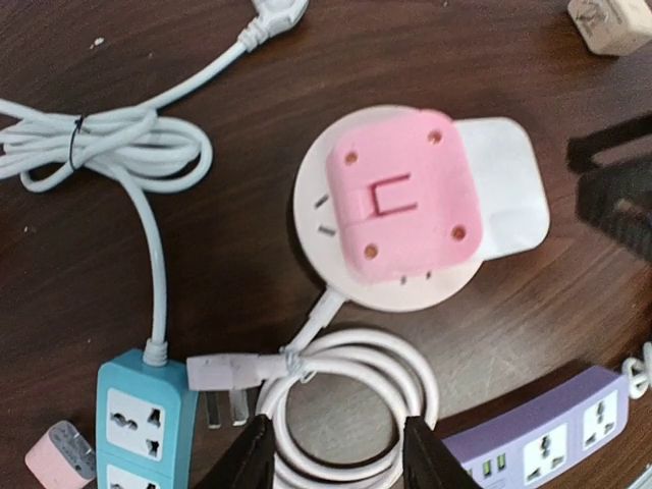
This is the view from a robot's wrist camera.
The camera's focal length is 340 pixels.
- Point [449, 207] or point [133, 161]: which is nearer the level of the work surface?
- Point [133, 161] is lower.
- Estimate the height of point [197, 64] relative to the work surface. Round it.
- Its height is 0 centimeters.
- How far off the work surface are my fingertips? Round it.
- I'd estimate 9 centimeters.
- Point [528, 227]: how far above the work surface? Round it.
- It's 5 centimeters up.
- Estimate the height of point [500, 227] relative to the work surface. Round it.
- Its height is 5 centimeters.
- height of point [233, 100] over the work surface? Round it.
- It's 0 centimeters up.
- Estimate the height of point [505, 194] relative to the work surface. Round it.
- It's 5 centimeters up.
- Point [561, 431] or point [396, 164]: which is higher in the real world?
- It's point [396, 164].
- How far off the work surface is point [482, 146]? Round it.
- Its height is 5 centimeters.
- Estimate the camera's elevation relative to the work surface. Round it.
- It's 18 centimeters up.
